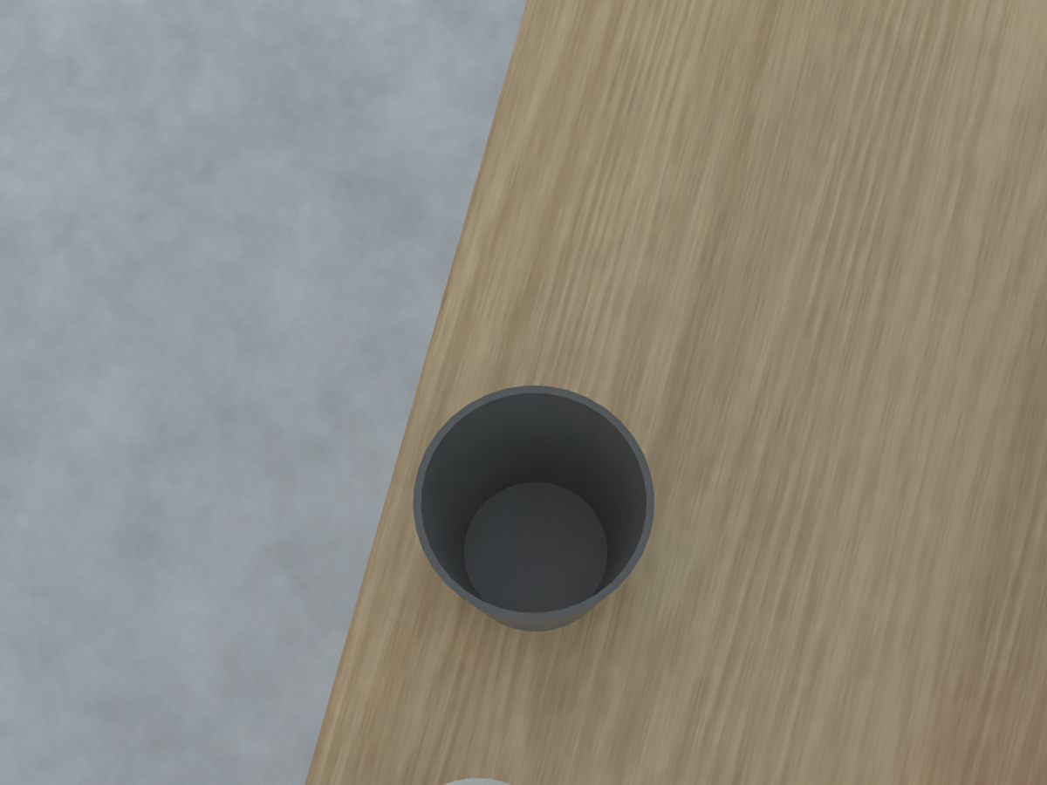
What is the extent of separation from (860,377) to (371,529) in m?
0.80

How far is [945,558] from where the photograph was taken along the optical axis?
1.35 meters

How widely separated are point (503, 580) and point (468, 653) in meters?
0.03

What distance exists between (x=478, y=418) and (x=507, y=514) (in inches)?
3.29

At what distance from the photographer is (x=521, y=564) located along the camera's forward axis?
1353mm

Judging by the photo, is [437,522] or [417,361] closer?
[437,522]

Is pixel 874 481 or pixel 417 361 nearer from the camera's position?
pixel 874 481

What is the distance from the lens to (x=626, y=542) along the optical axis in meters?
1.30

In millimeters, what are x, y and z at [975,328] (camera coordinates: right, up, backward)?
(187, 26, -1380)

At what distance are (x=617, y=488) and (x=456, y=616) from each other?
0.09 metres

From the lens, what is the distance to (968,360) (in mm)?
1376

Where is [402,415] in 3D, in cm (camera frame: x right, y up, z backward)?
(-7.8, -1.5, -215.2)

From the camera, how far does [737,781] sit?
1.33 meters

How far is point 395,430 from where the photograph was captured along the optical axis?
2.15m

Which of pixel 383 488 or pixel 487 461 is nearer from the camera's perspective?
pixel 487 461

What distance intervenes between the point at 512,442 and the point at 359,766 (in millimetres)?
144

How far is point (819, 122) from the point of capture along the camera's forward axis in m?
1.40

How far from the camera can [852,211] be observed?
1393 mm

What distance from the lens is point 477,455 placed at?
131.5 cm

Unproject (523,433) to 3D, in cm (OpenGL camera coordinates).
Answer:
(0.0, -1.6, -131.3)

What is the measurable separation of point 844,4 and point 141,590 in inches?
33.59
